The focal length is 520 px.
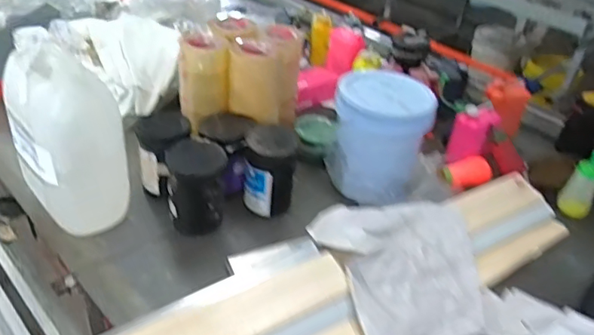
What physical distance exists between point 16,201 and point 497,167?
1037 millimetres

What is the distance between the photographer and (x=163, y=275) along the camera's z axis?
93.7cm

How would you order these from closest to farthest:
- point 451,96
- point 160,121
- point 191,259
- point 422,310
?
point 422,310, point 191,259, point 160,121, point 451,96

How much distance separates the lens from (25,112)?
86.2cm

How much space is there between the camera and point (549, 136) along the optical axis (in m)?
1.38

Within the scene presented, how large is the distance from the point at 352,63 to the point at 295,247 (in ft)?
2.18

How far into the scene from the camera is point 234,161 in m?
1.06

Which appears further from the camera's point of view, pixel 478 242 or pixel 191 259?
pixel 478 242

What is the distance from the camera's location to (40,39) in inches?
33.73

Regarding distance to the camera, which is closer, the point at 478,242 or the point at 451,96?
the point at 478,242

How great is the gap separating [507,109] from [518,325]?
2.018 feet

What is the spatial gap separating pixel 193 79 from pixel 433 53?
71.9cm

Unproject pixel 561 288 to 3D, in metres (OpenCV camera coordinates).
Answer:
(0.543, 0.249, 1.075)

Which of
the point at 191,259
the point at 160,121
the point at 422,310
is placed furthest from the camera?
the point at 160,121

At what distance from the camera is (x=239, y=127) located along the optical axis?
1.12m

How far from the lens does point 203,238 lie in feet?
3.35

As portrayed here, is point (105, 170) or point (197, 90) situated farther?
point (197, 90)

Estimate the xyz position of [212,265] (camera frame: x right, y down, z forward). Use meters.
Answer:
(-0.155, 0.179, 0.959)

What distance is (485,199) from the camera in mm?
1165

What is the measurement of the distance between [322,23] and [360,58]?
22.0cm

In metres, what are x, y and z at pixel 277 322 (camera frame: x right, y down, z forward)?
(-0.030, 0.240, 0.810)

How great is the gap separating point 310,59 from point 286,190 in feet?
2.13

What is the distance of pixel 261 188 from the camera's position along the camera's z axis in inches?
40.39
